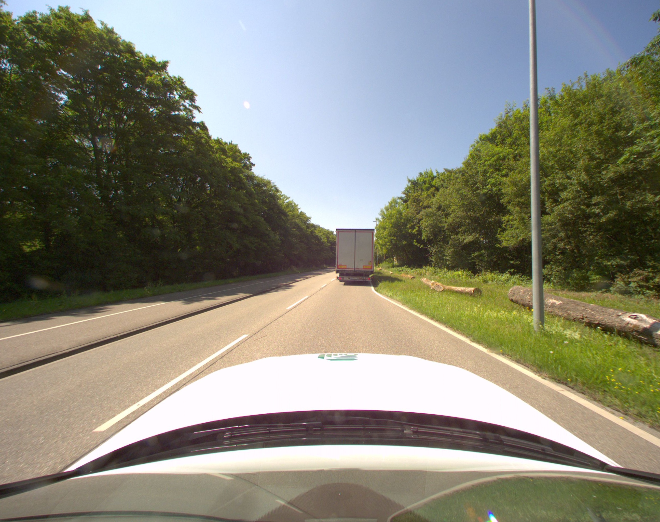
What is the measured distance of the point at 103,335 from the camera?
235 inches

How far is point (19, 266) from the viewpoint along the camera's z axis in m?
12.3

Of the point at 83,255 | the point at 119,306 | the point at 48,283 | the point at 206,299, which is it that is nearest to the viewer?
the point at 119,306

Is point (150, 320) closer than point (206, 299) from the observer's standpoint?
Yes

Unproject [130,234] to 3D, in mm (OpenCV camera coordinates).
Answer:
(-15039, -1808, 18200)

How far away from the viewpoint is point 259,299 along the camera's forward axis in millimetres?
11590

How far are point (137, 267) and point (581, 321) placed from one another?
22943mm

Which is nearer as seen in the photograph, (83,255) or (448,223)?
(83,255)

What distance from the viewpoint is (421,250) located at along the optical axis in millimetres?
34113

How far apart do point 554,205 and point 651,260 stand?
3.71 metres

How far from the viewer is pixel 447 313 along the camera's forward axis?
598 cm

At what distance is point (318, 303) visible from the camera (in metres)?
9.09

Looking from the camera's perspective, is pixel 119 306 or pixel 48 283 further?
pixel 48 283

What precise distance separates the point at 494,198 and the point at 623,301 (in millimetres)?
12790

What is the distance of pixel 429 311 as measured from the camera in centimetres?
666

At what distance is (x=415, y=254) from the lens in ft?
113

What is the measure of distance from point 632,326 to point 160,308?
12.5 meters

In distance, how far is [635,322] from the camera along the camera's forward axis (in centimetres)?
409

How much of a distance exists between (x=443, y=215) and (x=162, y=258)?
23.2m

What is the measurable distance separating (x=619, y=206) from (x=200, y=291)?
18319 millimetres

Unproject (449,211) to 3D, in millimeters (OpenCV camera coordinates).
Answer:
(10676, -4377, 23066)

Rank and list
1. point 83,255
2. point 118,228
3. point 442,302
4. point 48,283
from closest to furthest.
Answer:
point 442,302
point 48,283
point 83,255
point 118,228

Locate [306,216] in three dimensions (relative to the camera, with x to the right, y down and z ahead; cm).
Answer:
(-620, -940, 5522)
